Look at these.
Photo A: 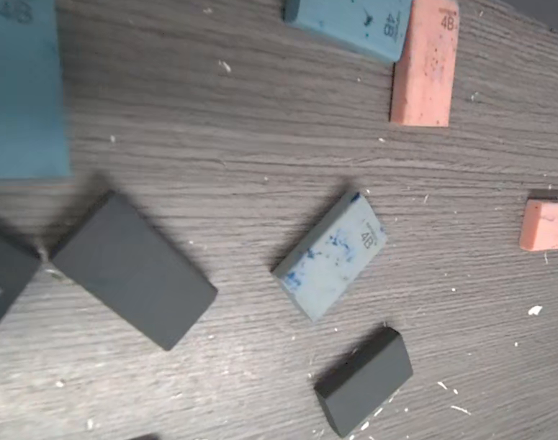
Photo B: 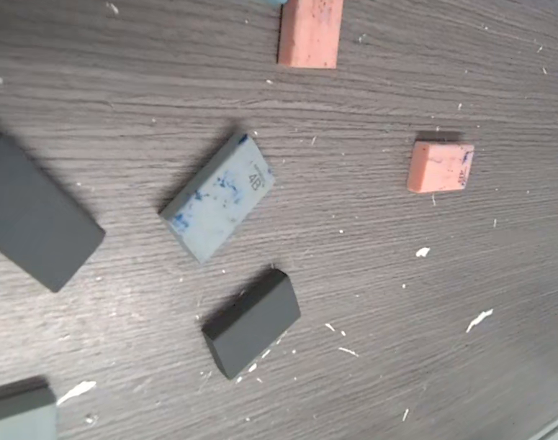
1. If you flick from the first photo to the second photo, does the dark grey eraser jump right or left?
left
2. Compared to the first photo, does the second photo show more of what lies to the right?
yes
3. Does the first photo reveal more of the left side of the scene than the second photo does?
yes
